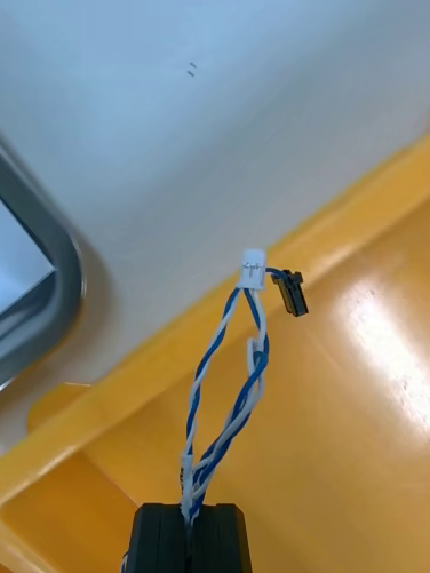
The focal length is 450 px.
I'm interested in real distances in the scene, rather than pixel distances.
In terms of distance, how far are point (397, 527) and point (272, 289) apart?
201 millimetres

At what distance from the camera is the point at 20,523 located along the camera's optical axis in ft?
0.576

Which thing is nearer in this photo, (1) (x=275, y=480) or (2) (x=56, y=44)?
(2) (x=56, y=44)

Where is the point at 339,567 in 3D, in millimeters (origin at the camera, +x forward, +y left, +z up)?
(271, -75, -171)

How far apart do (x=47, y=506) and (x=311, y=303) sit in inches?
6.06

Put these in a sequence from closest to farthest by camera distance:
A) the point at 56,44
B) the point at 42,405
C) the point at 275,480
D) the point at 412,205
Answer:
the point at 412,205, the point at 56,44, the point at 42,405, the point at 275,480

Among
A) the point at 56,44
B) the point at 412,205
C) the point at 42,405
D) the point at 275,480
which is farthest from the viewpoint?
the point at 275,480

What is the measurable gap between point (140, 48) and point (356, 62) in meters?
0.091

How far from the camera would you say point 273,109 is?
0.649 feet

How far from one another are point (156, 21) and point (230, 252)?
102mm

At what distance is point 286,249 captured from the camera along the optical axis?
15.1 cm

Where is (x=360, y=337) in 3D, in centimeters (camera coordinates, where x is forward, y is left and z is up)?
(23.1, -7.3, -2.6)

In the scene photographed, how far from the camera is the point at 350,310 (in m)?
0.227

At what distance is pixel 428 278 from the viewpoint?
22.6 centimetres

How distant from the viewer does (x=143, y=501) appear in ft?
0.811

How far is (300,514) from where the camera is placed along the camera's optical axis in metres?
0.257

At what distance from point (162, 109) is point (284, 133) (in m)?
0.054

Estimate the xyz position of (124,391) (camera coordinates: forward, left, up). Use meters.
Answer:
(0.157, 0.032, -0.037)

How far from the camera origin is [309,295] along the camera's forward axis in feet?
0.731

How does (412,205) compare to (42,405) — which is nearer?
(412,205)

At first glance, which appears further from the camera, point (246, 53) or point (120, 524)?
point (120, 524)

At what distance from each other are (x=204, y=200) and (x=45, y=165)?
7.2cm

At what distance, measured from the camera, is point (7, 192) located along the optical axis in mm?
190
